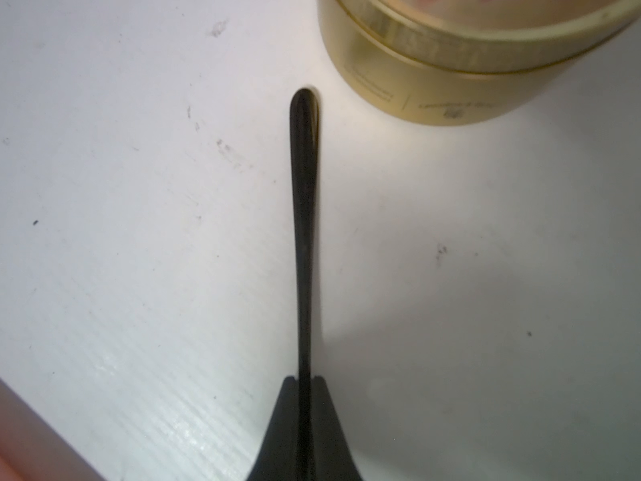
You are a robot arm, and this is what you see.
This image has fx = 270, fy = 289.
| distance camera to the surface at (472, 99) | 8.1 cm |
| the gold tin seen at (458, 63) camera distance | 6.9 cm |
| lens-to-surface at (520, 158) distance | 9.9 cm |
| the surface at (85, 104) z distance from camera | 10.7 cm |
| the surface at (589, 307) z-depth | 9.5 cm |
